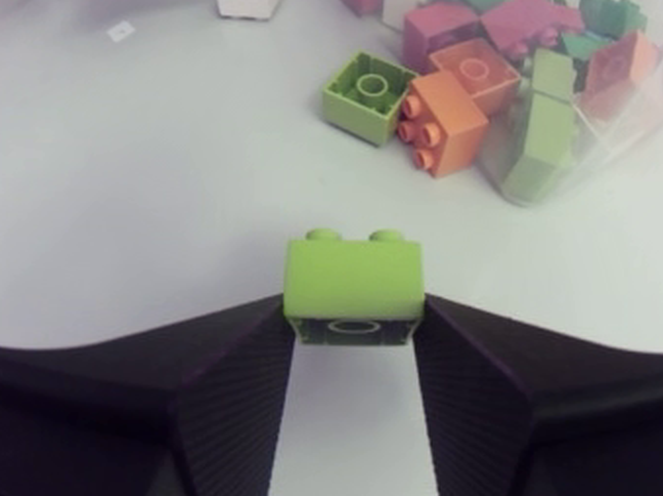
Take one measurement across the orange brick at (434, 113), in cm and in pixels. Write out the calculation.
Actual size ≈ 4.2 cm
Opposite edges: (415, 81), (466, 166)
Size in pixels = √((466 − 415)² + (166 − 81)²) = 99 px
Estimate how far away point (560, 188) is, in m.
0.17
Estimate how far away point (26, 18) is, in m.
0.26
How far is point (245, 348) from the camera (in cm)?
6.7
